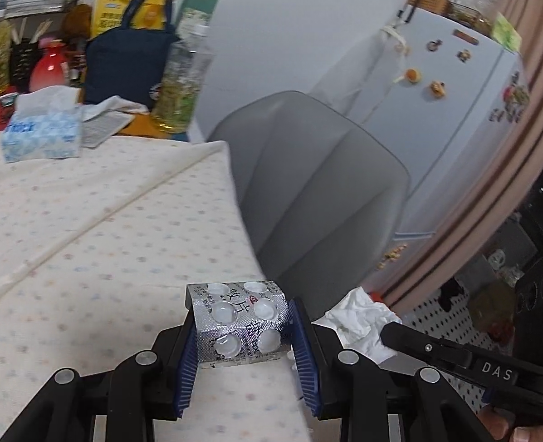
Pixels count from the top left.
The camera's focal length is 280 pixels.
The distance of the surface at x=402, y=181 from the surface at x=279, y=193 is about 28.3 centimetres.
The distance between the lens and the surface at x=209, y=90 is 91.1 centimetres.
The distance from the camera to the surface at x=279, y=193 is 65.7 centimetres.
